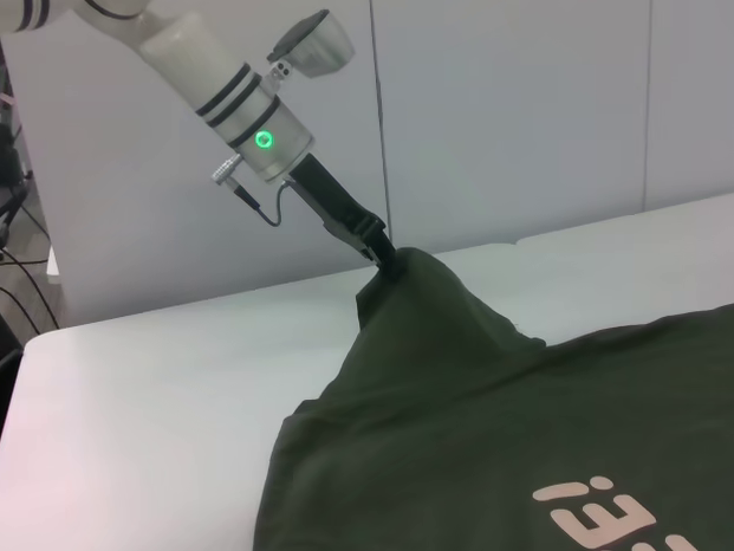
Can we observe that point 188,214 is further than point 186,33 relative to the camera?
Yes

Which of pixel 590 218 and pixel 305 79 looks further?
pixel 590 218

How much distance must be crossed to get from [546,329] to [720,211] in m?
0.464

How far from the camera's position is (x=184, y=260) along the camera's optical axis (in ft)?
2.892

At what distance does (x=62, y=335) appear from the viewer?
0.808m

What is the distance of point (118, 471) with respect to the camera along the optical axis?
54.3cm

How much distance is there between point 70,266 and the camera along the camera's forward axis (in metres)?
0.847

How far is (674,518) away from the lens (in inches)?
16.66

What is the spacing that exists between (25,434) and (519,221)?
0.664m

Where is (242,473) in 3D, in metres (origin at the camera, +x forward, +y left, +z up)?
(0.523, 0.090, -0.144)

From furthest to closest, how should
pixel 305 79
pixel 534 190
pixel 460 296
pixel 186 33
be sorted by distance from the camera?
1. pixel 534 190
2. pixel 305 79
3. pixel 460 296
4. pixel 186 33

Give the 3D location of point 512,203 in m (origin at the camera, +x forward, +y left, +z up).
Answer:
(0.983, -0.200, 0.099)

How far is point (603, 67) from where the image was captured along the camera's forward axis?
0.952 metres

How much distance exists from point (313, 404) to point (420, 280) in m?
0.165

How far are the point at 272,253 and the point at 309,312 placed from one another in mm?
142

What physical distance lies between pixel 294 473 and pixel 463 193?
0.552 m

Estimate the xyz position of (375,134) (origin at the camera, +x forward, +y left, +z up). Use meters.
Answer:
(0.897, -0.010, 0.177)

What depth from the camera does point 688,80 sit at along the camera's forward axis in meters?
0.995

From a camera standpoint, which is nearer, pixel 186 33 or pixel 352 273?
pixel 186 33

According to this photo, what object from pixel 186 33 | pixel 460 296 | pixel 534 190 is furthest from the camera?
pixel 534 190

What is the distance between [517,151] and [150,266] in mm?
495

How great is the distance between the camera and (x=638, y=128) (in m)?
0.999

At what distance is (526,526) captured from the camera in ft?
1.397
